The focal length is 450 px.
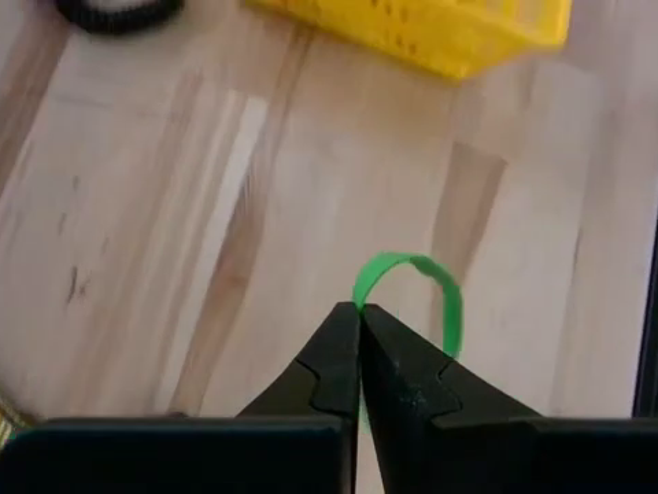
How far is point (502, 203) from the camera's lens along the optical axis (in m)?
0.232

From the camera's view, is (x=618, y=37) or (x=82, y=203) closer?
(x=82, y=203)

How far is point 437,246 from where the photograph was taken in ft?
0.716

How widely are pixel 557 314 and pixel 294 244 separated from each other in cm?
14.3

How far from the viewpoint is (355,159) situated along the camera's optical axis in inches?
8.35

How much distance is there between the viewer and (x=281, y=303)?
0.194 m

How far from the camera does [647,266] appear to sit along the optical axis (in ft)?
0.830

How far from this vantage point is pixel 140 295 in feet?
0.584

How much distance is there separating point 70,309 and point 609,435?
0.603 feet

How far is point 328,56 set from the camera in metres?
0.215

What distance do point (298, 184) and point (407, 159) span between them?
0.057 metres

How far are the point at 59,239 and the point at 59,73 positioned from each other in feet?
0.229

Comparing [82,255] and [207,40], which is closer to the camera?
[82,255]

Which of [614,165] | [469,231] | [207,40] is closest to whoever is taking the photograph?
[207,40]

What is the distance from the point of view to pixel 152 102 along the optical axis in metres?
0.189

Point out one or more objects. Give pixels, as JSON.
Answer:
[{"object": "green rubber band", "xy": [410, 280]}]

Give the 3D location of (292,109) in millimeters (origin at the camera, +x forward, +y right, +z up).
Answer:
(207, -17, 64)

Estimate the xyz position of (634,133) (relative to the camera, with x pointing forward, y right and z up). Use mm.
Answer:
(263, 177, 66)
